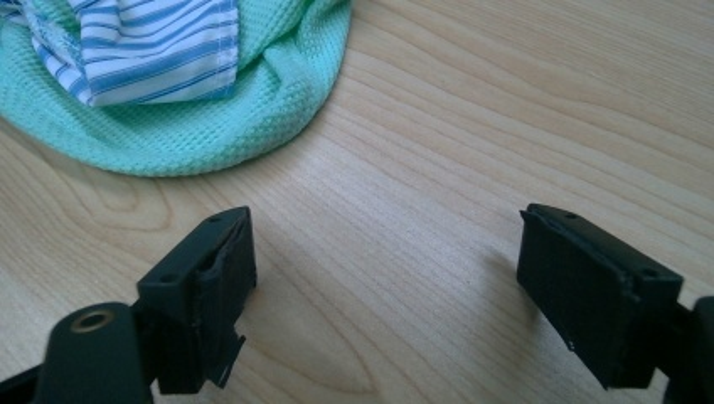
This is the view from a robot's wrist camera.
**Question:** Find the depth of pixel column 305, row 115. Give it in inches.
**Answer:** 5.0 inches.

**Question:** Find the depth of pixel column 487, row 244. Give it in inches.
**Answer:** 4.3 inches.

**Question:** Find the depth of pixel column 676, row 231. Give it in inches.
**Answer:** 4.4 inches.

**Question:** Find the depth of pixel column 197, row 147. Give it in inches.
**Answer:** 4.7 inches.

**Question:** Find the depth of pixel column 559, row 236. Give it in inches.
**Answer:** 2.9 inches.

